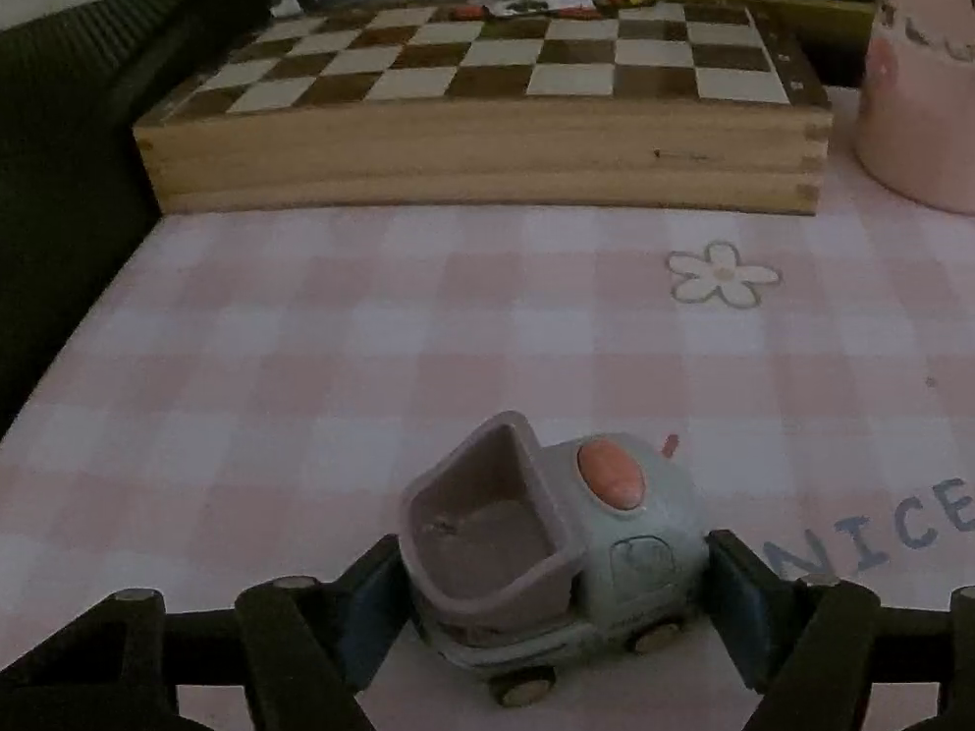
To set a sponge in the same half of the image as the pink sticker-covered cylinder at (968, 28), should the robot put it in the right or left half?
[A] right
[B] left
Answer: [A]
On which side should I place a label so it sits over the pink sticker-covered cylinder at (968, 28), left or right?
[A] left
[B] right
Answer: [B]
